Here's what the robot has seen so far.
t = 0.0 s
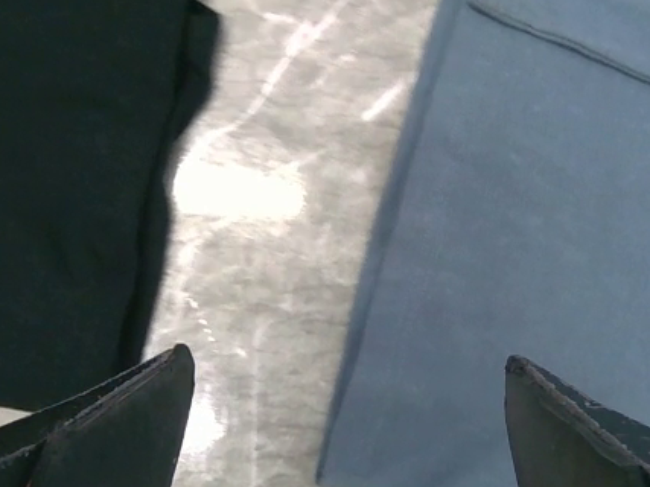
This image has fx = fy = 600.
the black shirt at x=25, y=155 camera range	24.6 centimeters
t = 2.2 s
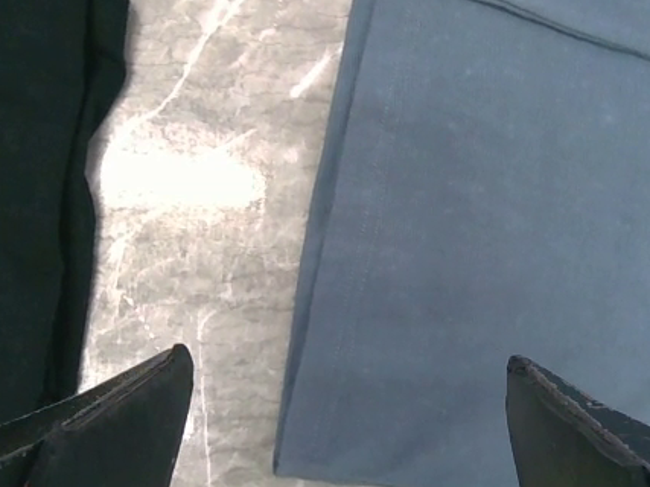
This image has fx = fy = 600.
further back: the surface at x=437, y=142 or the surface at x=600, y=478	the surface at x=437, y=142
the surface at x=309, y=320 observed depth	27.3 centimeters
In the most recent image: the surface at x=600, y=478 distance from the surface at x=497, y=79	23.2 centimeters
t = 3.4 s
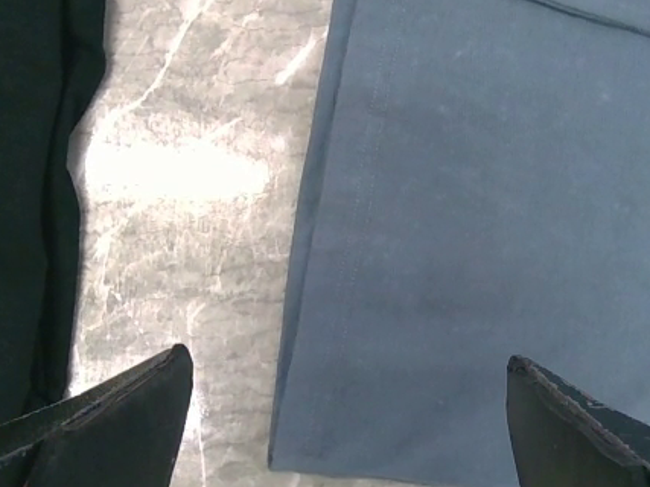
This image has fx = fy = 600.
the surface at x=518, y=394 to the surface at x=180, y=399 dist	7.9 centimeters
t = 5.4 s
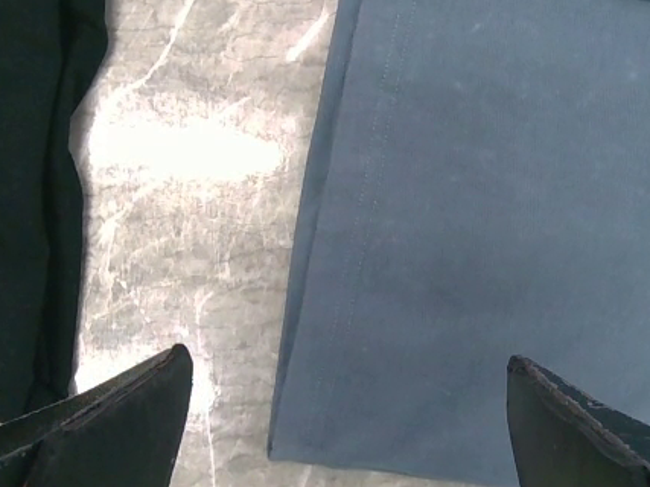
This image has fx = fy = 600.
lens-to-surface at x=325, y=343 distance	26.0 centimeters
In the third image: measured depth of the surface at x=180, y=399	14.2 centimeters
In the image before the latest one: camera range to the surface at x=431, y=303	27.4 centimeters
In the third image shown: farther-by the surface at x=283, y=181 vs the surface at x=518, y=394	13.7 centimeters
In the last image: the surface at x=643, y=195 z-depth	26.7 centimeters
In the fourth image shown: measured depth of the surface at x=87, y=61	23.9 centimeters
